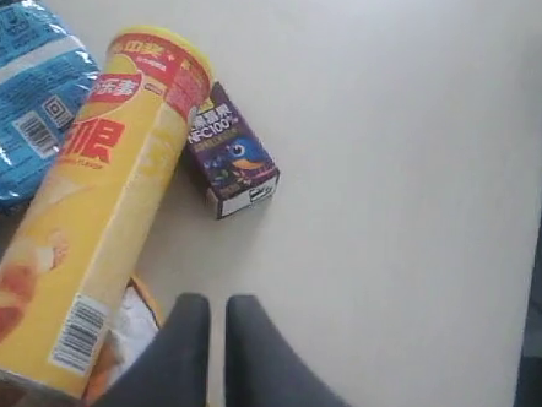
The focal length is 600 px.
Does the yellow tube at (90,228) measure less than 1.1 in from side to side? nope
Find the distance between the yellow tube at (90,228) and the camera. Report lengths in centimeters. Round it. 31 cm
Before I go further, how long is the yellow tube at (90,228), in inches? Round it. 8 in
